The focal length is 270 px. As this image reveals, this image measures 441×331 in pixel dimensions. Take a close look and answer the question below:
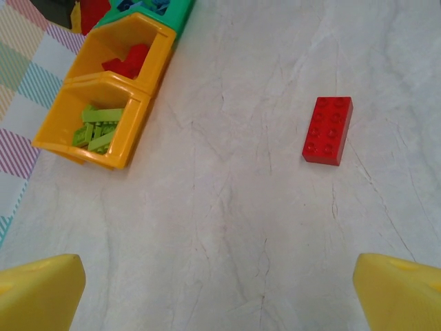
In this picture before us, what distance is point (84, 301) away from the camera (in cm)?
35.3

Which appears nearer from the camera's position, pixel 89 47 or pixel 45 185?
pixel 89 47

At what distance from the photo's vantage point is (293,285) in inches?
9.24

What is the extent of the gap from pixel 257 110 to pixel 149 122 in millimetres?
187

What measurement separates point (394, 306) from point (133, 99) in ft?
1.286

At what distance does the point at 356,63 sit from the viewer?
0.281 m

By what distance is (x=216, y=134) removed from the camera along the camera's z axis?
13.63 inches

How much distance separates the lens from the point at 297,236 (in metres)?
0.248

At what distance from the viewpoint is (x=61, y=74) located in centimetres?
68.5

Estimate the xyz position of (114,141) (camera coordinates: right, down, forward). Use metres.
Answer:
(-0.144, -0.035, 0.383)

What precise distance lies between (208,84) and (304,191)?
217 mm

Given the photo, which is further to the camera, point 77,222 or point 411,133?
point 77,222

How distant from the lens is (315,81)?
30.0 cm

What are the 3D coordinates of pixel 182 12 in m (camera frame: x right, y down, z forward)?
(-0.056, -0.259, 0.450)

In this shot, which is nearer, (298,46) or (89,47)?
(298,46)

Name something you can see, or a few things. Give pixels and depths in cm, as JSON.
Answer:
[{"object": "loose red brick", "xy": [328, 130], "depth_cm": 25.0}]

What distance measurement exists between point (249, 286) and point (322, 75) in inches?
9.22

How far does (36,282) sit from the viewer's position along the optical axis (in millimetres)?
71
